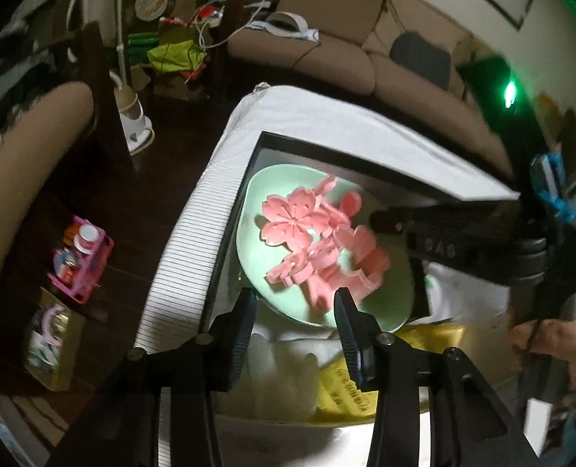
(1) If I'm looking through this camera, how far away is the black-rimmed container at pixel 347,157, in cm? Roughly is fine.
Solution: 17 cm.
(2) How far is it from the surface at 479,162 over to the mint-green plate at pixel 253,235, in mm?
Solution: 1253 mm.
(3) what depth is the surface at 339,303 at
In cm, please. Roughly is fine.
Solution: 11 cm.
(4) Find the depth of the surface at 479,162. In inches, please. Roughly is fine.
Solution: 34 in.
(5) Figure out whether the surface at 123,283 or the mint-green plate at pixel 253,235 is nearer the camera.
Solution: The mint-green plate at pixel 253,235.
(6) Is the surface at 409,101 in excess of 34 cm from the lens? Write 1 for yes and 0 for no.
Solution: 1
